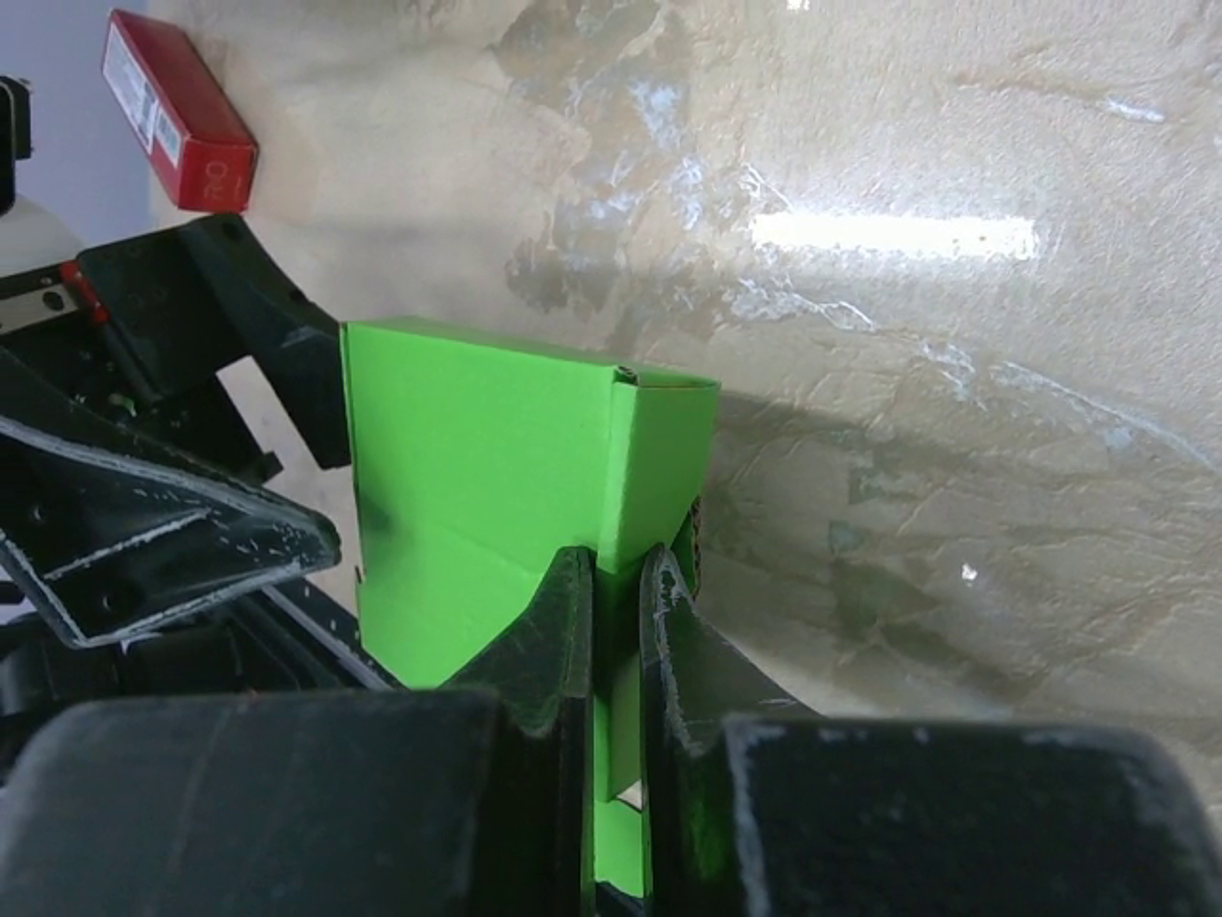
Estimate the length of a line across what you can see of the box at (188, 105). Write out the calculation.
Real size ≈ 6.0 cm
Opposite edges: (136, 134), (220, 88)
Size in pixels = sqrt((220 - 136)^2 + (134 - 88)^2) = 96 px
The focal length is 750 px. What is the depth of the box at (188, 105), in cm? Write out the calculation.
Depth = focal length * real size / size in pixels = 750 * 6.0 / 96 = 46.9 cm
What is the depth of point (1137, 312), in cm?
15.0
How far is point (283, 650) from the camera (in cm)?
44.8
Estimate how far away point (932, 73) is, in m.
0.17
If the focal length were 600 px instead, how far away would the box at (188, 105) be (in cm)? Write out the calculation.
Depth = focal length * real size / size in pixels = 600 * 6.0 / 96 = 37.5 cm
